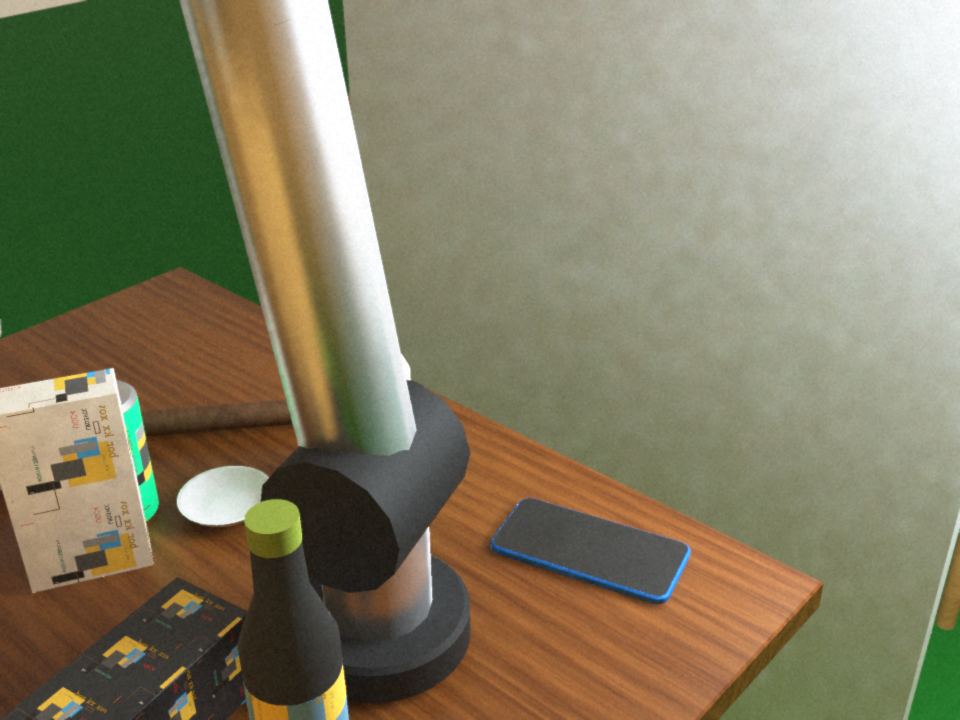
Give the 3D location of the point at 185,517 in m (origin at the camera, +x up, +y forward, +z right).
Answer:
(-0.138, 0.973, -0.259)

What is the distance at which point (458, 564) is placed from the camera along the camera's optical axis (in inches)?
36.09

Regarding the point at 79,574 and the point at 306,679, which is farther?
the point at 79,574

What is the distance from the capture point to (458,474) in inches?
30.99

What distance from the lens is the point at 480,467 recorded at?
103.1 centimetres

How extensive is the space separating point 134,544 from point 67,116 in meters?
3.307

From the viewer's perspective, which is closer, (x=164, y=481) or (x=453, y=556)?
(x=453, y=556)

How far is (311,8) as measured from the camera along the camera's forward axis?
0.603 meters

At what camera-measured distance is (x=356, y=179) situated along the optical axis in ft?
2.154

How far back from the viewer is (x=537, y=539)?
93.0cm

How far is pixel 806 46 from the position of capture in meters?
1.056

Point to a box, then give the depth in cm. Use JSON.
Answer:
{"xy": [71, 480], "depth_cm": 85.4}

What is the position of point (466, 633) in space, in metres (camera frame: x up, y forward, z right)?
(-0.203, 0.820, -0.010)

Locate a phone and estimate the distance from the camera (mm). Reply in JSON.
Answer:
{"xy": [592, 550], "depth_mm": 917}

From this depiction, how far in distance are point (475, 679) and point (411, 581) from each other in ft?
0.308

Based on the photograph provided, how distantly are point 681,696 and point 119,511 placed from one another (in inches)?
17.99

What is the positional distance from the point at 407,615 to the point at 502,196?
73.5cm

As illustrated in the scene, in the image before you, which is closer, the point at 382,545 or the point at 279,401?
the point at 382,545

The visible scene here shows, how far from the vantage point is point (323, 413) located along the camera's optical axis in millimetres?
700
